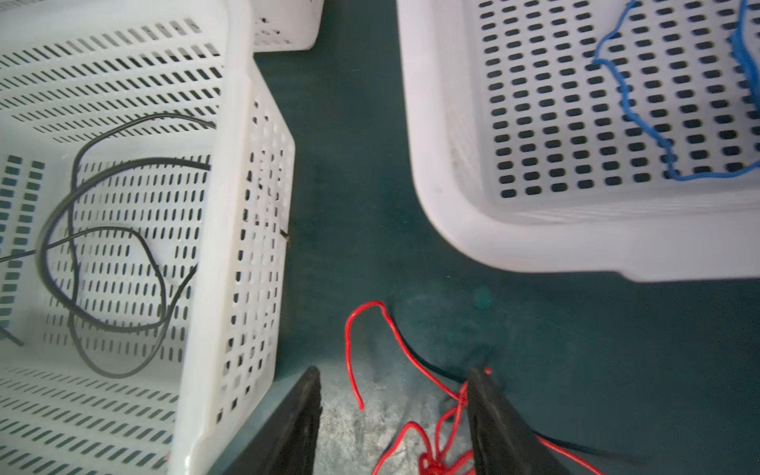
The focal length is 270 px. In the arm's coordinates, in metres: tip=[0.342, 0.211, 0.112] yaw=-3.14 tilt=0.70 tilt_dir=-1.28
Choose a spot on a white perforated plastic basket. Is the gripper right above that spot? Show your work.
White perforated plastic basket: at (101, 63)
Where the gripper would land: (422, 334)
Offset right in the image ≈ -0.210 m
Offset up in the image ≈ 0.173 m
Image right, in the arm's axes = (cos(yaw), sin(yaw)) = (cos(-3.14), sin(-3.14)) = (-1.000, -0.002)
Image up, in the arm's axes = (-sin(yaw), cos(yaw)) = (0.002, -1.000)
Move = offset right × image right + offset up × image up = -0.210 × (-1.000, -0.002) + 0.173 × (0.002, -1.000) = (0.210, -0.173) m
Goal = tip + move = (0.342, 0.211) + (0.210, -0.173) = (0.552, 0.038) m
Length of the move = √(0.210² + (-0.173)²) = 0.272 m
Lined up (within 0.02 m)? 0.272 ≥ 0.02, so no
